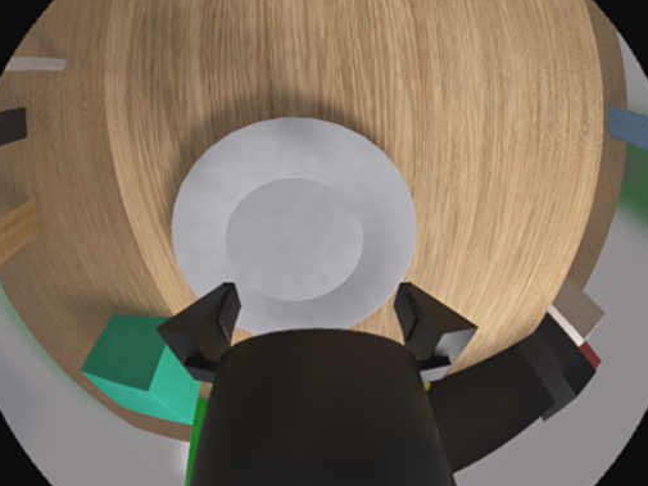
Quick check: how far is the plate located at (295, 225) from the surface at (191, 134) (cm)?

12.4

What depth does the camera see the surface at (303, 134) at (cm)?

15.2

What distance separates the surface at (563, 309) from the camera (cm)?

84.4

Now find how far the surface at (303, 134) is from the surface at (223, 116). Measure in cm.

7.0

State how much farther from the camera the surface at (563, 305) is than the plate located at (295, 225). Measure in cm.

67.0

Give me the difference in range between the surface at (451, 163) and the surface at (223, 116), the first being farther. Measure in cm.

4.1

